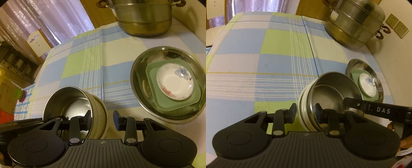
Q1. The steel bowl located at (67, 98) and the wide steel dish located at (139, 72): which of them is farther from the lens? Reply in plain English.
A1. Between the steel bowl located at (67, 98) and the wide steel dish located at (139, 72), the more distant from the lens is the wide steel dish.

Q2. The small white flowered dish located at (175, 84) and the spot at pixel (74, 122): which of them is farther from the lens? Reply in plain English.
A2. Between the small white flowered dish located at (175, 84) and the spot at pixel (74, 122), the more distant from the lens is the small white flowered dish located at (175, 84).

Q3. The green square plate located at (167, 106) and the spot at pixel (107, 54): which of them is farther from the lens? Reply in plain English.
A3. Between the green square plate located at (167, 106) and the spot at pixel (107, 54), the more distant from the lens is the spot at pixel (107, 54).

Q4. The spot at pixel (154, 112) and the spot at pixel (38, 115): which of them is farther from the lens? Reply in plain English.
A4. Between the spot at pixel (154, 112) and the spot at pixel (38, 115), the more distant from the lens is the spot at pixel (38, 115).

